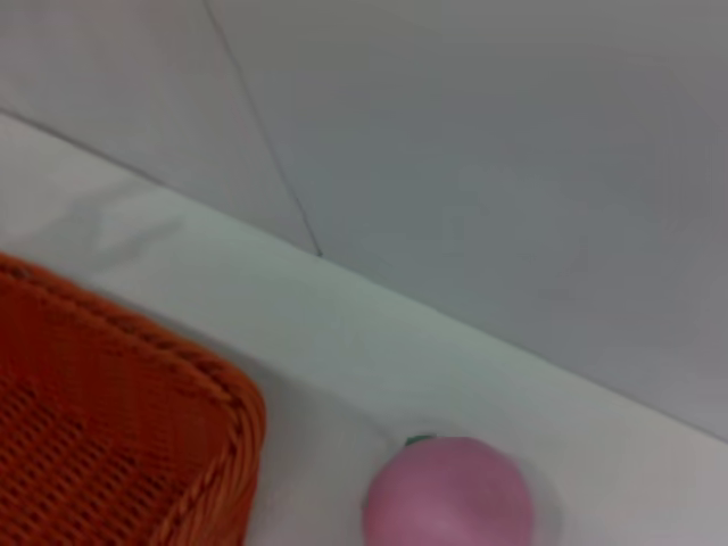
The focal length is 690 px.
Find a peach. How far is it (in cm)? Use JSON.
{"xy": [449, 496], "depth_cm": 26.8}
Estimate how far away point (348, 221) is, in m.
0.365
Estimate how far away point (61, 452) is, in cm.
35.5
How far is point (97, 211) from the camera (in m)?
0.505
